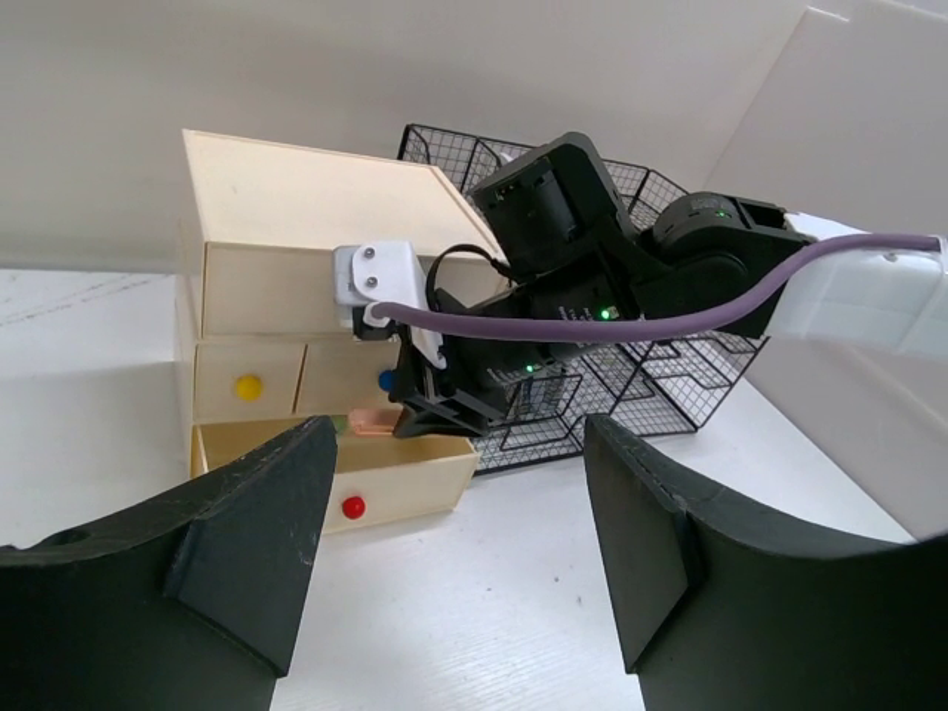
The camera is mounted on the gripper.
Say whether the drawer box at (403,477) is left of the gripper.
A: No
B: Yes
B

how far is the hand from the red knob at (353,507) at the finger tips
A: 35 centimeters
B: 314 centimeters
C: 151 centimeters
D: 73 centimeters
A

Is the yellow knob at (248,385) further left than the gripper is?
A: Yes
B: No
A

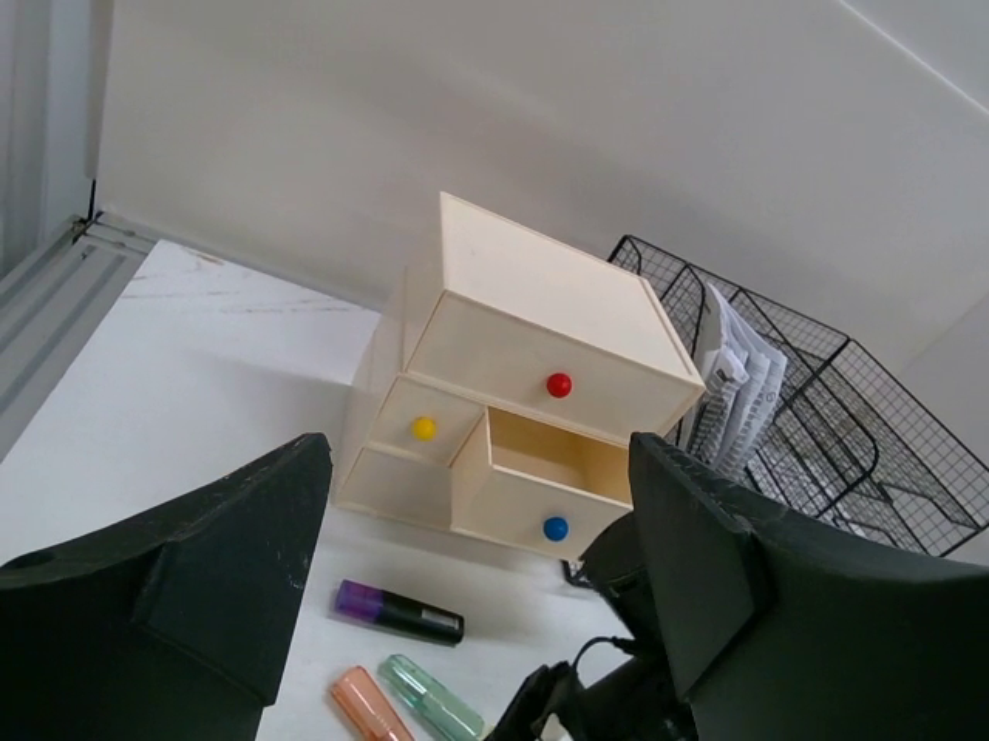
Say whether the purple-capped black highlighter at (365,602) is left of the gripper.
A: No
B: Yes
B

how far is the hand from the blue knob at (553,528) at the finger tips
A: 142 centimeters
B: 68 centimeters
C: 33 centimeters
C

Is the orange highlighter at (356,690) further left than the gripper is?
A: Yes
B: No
A

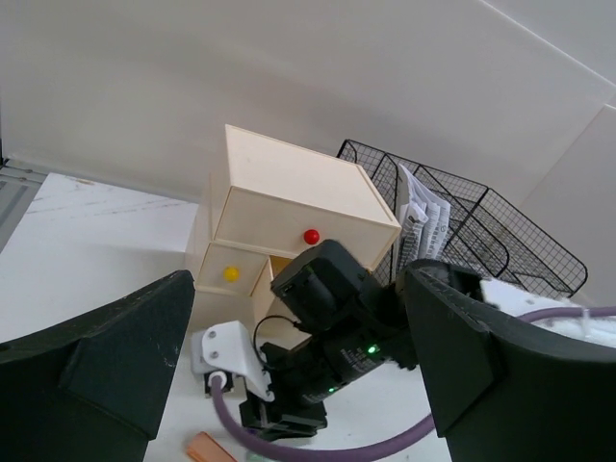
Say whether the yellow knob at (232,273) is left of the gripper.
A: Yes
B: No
A

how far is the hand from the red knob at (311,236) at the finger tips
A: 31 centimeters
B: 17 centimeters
A

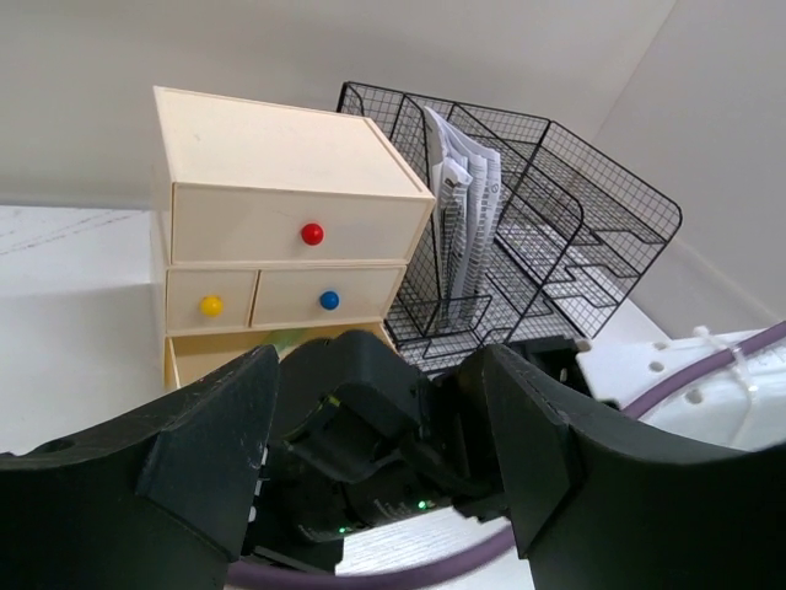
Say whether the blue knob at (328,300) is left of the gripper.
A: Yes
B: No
A

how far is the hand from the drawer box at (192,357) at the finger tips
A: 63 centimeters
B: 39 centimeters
B

